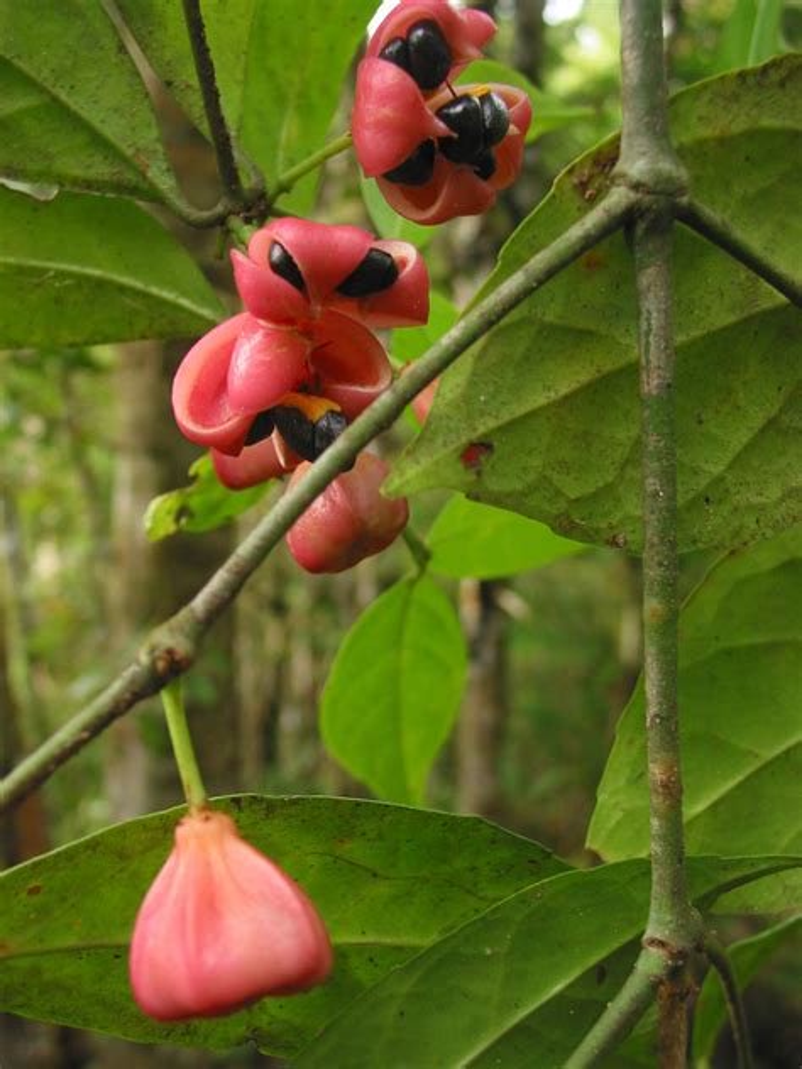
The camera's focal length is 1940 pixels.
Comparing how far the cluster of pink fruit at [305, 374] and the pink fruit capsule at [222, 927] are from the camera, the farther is the cluster of pink fruit.
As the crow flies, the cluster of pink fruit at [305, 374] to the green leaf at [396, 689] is 8.3 centimetres.
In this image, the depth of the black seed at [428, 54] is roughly 16.1 centimetres.
